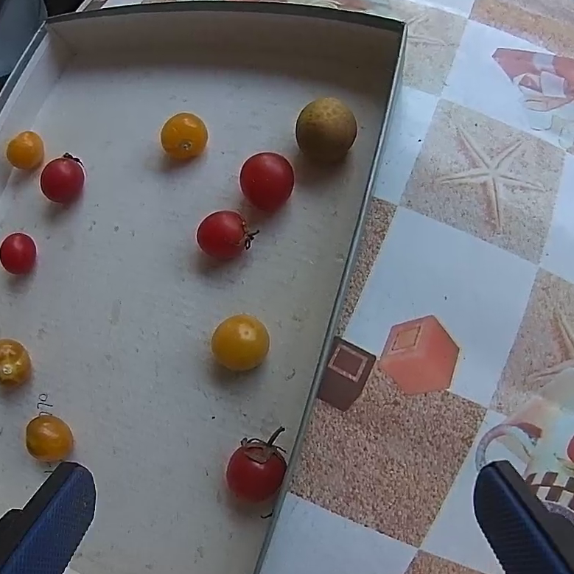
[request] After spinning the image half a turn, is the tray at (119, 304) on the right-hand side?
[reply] Yes.
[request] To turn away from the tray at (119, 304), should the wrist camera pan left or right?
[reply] Right.
